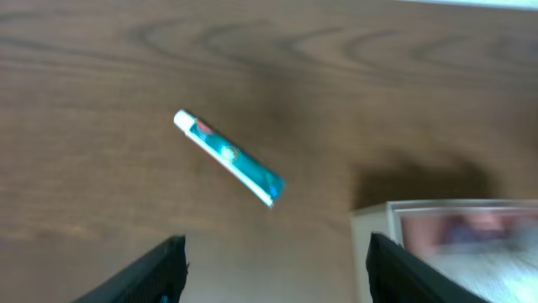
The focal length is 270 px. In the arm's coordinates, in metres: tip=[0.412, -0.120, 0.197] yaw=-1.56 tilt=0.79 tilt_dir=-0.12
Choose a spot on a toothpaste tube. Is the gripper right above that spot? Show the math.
Toothpaste tube: at (234, 156)
Spot straight below the gripper: (242, 244)
Error right in the picture ≈ -0.015 m
Error up in the picture ≈ 0.094 m
Picture right, in the arm's axes = (cos(yaw), sin(yaw)) = (cos(-1.56), sin(-1.56)) = (0.011, -1.000)
Picture up, in the arm's axes = (-sin(yaw), cos(yaw)) = (1.000, 0.011)
Move = error right × picture right + error up × picture up = -0.015 × (0.011, -1.000) + 0.094 × (1.000, 0.011) = (0.094, 0.016) m
Goal = tip + move = (0.412, -0.120) + (0.094, 0.016) = (0.506, -0.104) m
Distance to move = √(0.094² + 0.016²) = 0.095 m
Lined up (within 0.02 m)? 0.095 ≥ 0.02, so no
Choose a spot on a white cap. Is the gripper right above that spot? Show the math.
White cap: at (183, 120)
Spot straight below the gripper: (242, 244)
Error right in the picture ≈ -0.076 m
Error up in the picture ≈ 0.136 m
Picture right, in the arm's axes = (cos(yaw), sin(yaw)) = (cos(-1.56), sin(-1.56)) = (0.011, -1.000)
Picture up, in the arm's axes = (-sin(yaw), cos(yaw)) = (1.000, 0.011)
Move = error right × picture right + error up × picture up = -0.076 × (0.011, -1.000) + 0.136 × (1.000, 0.011) = (0.135, 0.077) m
Goal = tip + move = (0.412, -0.120) + (0.135, 0.077) = (0.547, -0.043) m
Distance to move = √(0.135² + 0.077²) = 0.155 m
Lined up (within 0.02 m)? 0.155 ≥ 0.02, so no
